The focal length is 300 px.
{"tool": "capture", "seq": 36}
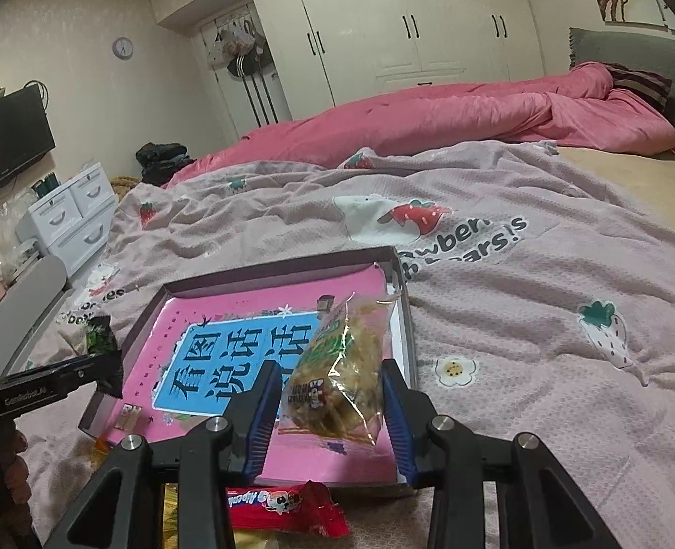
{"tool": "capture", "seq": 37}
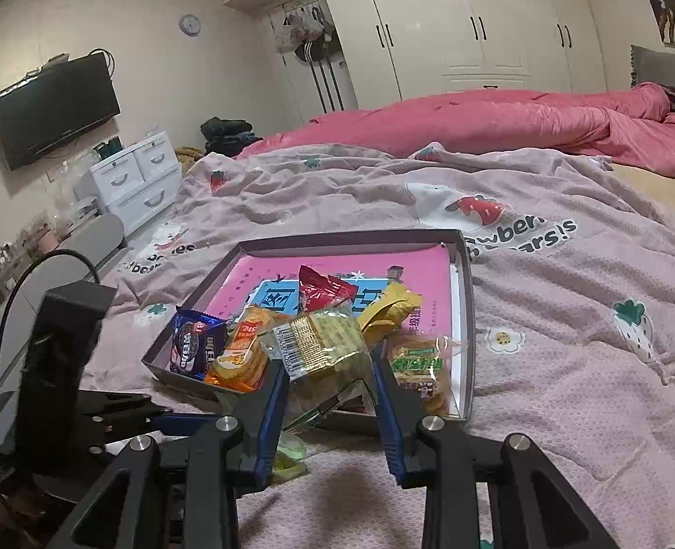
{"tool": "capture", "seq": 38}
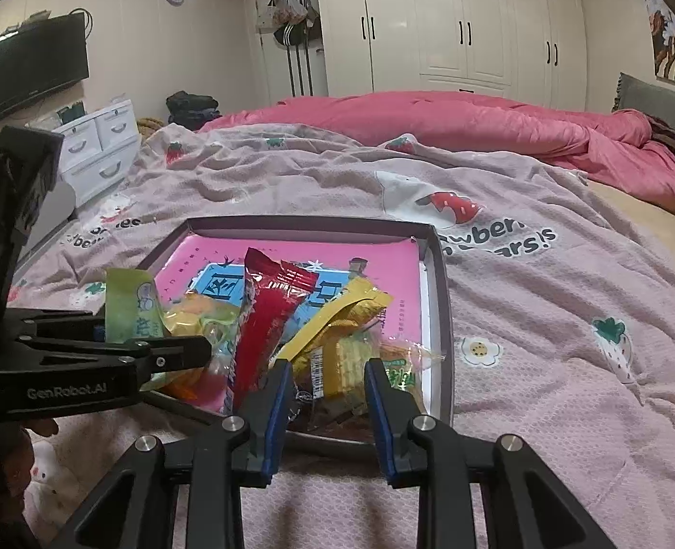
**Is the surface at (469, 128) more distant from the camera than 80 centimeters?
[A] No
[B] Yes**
A

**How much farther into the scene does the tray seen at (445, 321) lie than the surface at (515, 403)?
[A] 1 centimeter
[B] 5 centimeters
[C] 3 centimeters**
B

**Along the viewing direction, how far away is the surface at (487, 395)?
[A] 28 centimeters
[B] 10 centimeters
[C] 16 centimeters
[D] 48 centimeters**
C

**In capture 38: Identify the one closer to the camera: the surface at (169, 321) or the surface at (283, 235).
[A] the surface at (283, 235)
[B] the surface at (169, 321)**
B

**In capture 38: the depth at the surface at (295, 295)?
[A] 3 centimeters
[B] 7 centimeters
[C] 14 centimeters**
C

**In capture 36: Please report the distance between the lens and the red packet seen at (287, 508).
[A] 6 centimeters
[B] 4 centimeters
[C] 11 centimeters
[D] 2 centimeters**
C

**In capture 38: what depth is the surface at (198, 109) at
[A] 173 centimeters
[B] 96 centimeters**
A

